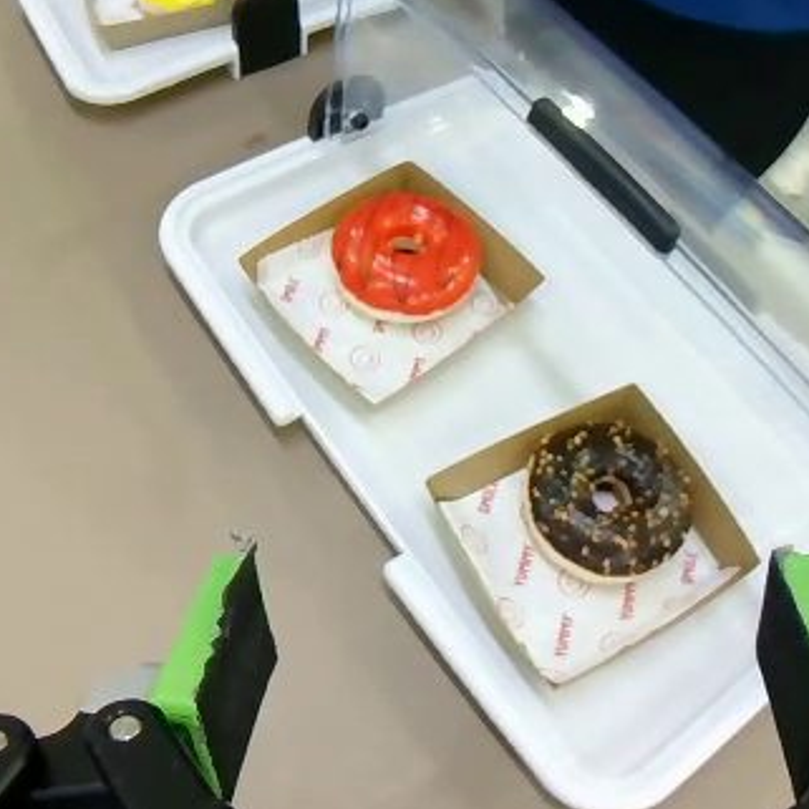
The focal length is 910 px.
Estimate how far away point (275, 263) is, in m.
0.562
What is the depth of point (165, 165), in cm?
60.6
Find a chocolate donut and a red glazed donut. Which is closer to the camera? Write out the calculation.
Chocolate donut: pixel (626, 540), depth ≈ 46.9 cm
Red glazed donut: pixel (407, 253), depth ≈ 55.1 cm
Compare the depths: 46.9 < 55.1
Closer: chocolate donut
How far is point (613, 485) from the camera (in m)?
0.492
